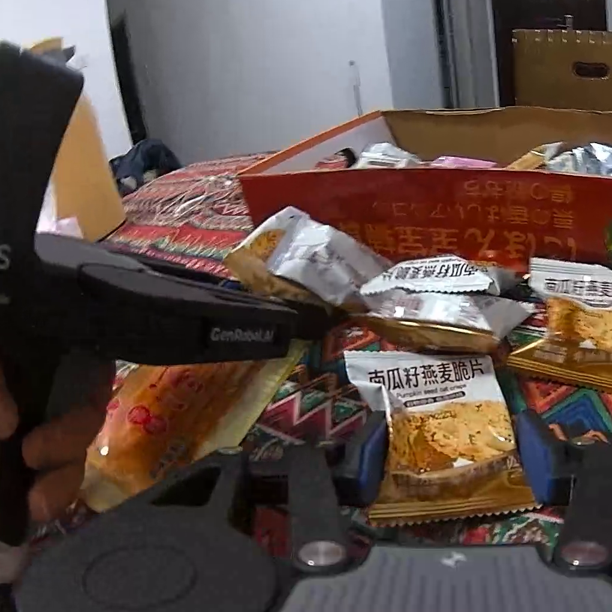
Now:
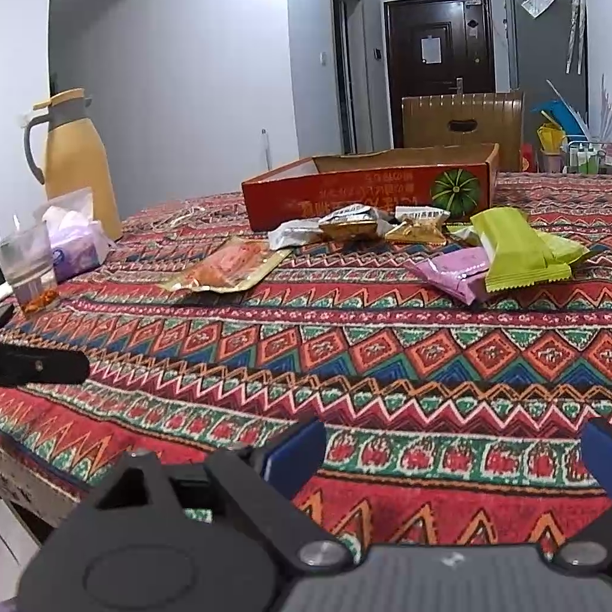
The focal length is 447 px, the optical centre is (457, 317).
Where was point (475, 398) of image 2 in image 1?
out of view
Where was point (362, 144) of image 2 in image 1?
[463, 83]
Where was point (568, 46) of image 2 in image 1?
out of view
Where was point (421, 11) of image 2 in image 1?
out of view
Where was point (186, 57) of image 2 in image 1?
out of view
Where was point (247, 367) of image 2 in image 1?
out of view
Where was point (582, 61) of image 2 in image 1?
out of view
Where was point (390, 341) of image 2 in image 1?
out of view
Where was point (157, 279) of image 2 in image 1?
hidden
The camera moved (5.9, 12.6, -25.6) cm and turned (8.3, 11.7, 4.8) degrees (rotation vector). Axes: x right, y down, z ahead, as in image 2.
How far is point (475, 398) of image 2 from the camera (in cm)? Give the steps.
Same point in image 1: out of view, so can't triangulate
Depth ≈ 22.1 cm
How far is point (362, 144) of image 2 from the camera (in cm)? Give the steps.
Same point in image 1: (463, 83)
Lens distortion: too large to triangulate
Depth ≈ 395.9 cm
